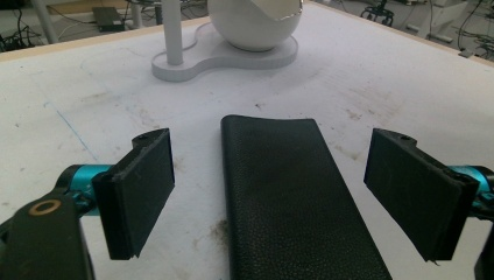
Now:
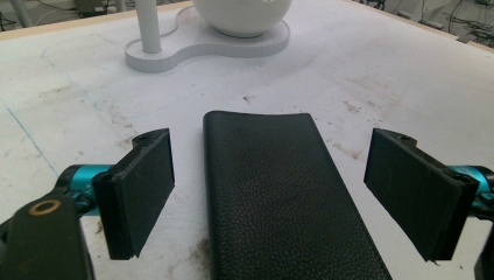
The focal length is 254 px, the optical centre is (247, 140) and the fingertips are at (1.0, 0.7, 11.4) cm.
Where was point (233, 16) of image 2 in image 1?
[247, 33]
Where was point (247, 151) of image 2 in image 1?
[259, 149]
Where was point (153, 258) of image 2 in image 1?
[180, 233]
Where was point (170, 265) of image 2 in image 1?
[195, 239]
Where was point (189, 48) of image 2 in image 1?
[207, 60]
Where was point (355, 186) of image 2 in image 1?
[356, 185]
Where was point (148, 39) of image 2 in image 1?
[172, 51]
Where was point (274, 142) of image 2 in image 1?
[282, 143]
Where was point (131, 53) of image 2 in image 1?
[156, 64]
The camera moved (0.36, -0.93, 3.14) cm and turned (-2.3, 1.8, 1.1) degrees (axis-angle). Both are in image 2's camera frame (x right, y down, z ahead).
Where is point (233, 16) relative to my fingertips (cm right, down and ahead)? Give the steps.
In image 1: (247, 33)
Lens distortion: small
With the camera's turn undone = (247, 33) rotated by (2.3, -1.8, -1.1) degrees = (237, 21)
Parallax in y = 21 - 16 = 5 px, too small to triangulate
Estimated depth ≈ 30.5 cm
Right of the camera = (x - centre x) × depth / focal length = (233 - 247) × 30.5 / 254 = -1.7 cm
Down from the camera = (y - centre y) × depth / focal length = (16 - 140) × 30.5 / 254 = -14.9 cm
From the fingertips = (right, down, depth) - fingertips = (-1.7, -14.9, 30.5) - (1.0, 0.7, 11.4) = (-2.7, -15.6, 19.1) cm
Between the fingers? no
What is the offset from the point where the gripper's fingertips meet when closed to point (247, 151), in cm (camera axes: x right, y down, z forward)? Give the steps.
In image 1: (259, 149)
Lens distortion: small
With the camera's turn undone = (259, 149) rotated by (2.3, -1.8, -1.1) degrees = (251, 139)
Parallax in y = 139 - 151 = -12 px
Pixels from centre = 139 - 140 = -1 px
Depth = (focal length × move down - pixels from centre × move ahead) / parallax = (254 × (-0.93) - (-1) × 3.14) / (-12) = (-236.22 - (-3.14)) / (-12) = -233.08 / (-12) = 19.4 cm
Right of the camera = (x - centre x) × depth / focal length = (247 - 247) × 19.4 / 254 = 0.0 cm
Down from the camera = (y - centre y) × depth / focal length = (151 - 140) × 19.4 / 254 = 0.8 cm
From the fingertips = (right, down, depth) - fingertips = (0.0, 0.8, 19.4) - (1.0, 0.7, 11.4) = (-1.0, 0.1, 8.0) cm
Between the fingers? no
